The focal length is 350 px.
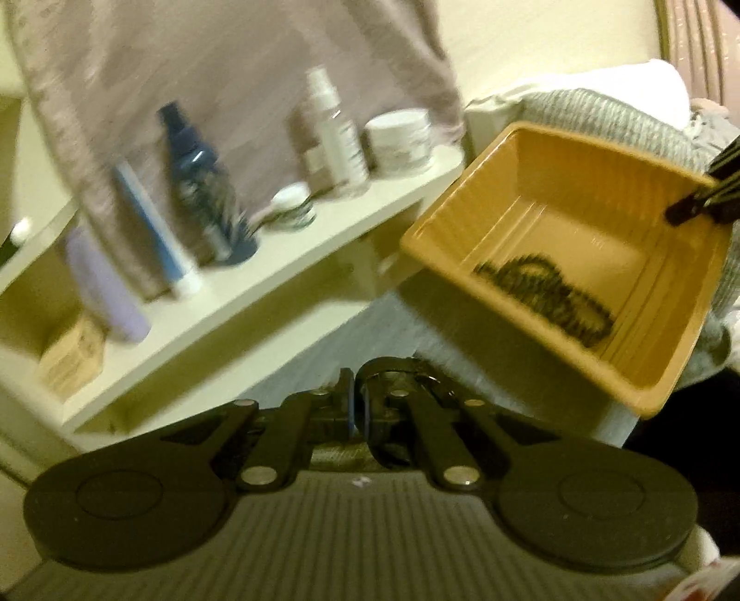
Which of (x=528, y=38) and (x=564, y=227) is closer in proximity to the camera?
(x=564, y=227)

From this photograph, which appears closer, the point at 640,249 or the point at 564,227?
the point at 640,249

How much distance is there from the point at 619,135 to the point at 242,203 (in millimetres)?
405

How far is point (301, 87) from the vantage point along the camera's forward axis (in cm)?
27.7

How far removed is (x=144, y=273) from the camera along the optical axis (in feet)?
0.866

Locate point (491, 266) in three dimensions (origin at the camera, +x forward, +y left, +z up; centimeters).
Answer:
(32.2, -12.9, 2.6)

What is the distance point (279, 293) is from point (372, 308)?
11.2 cm

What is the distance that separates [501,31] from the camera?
42.1cm

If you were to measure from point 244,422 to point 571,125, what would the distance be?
417 millimetres

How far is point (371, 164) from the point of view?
0.350m

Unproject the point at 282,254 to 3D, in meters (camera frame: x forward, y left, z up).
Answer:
(0.274, 0.064, 0.030)

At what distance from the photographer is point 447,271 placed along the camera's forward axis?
27.5 cm

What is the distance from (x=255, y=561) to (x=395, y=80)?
1.304 ft

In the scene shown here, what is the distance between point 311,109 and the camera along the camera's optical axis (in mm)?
271

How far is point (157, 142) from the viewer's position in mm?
228

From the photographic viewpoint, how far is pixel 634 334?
8.33 inches

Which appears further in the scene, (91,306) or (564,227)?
(564,227)

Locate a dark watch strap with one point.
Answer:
(407, 370)
